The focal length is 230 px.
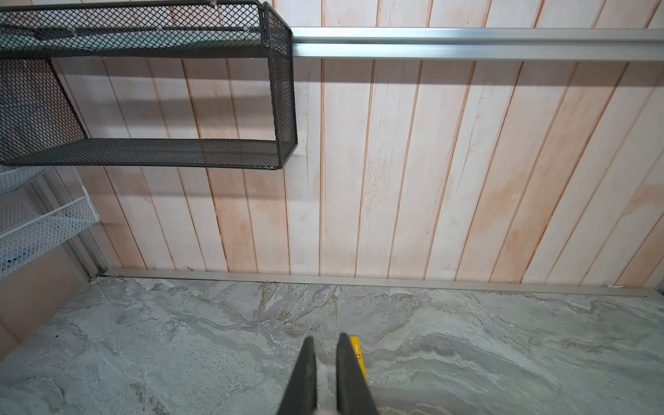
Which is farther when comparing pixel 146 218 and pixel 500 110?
pixel 146 218

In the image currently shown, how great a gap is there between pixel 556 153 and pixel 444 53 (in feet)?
0.805

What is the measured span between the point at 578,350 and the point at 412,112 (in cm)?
41.0

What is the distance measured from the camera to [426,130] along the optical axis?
357 mm

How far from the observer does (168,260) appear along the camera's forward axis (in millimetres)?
500

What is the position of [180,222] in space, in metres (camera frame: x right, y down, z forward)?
(-0.287, 0.019, 0.457)

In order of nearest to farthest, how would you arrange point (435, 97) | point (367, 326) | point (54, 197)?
point (435, 97) → point (367, 326) → point (54, 197)

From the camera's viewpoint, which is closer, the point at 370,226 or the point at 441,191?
the point at 441,191

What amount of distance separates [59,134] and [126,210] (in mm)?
166

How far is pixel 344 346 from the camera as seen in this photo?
3.35 inches

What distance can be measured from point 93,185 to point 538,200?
0.793 meters

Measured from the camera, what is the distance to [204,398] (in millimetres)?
293

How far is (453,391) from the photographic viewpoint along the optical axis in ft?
0.979

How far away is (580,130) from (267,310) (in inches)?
21.73

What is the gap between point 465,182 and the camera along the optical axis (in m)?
0.386

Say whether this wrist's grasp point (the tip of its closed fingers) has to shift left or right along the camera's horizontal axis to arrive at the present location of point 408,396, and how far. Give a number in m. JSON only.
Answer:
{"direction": "right", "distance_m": 0.105}

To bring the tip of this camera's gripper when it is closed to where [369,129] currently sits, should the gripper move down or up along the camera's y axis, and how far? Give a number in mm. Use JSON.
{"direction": "up", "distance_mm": 171}

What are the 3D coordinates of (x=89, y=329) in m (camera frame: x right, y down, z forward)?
(-0.378, 0.175, 0.371)

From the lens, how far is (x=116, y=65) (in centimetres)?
34.2

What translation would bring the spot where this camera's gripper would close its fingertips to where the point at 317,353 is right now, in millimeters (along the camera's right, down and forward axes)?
(-12, 142, 243)

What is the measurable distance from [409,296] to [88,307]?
0.569m

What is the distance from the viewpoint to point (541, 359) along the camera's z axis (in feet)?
1.086

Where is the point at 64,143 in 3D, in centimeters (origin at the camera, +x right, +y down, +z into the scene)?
(-36.3, -9.1, 32.2)

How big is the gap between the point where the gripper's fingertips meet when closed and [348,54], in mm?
304

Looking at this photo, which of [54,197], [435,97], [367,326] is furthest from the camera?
[54,197]

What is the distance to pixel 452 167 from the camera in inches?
14.86

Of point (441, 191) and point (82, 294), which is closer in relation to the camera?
point (441, 191)
